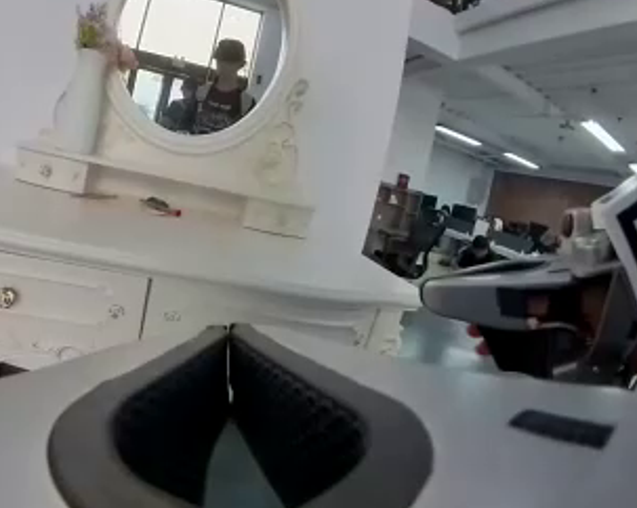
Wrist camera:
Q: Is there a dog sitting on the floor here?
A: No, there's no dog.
Q: What's the depth of the table at pixel (112, 240) in this frame?
A: 0.400 meters
Q: Please verify whether the lens is less than 0.15 meters from the surface at (490, 271). (yes/no)
A: No
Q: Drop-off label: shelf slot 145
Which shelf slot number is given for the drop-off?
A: The drop-off is shelf slot 145.
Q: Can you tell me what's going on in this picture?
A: A gripper faces an ornate white dressing table with a round mirror and a vase of flowers, with an office space visible in the background.
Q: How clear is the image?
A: It is somewhat soft and blurry, with fine details hard to make out.
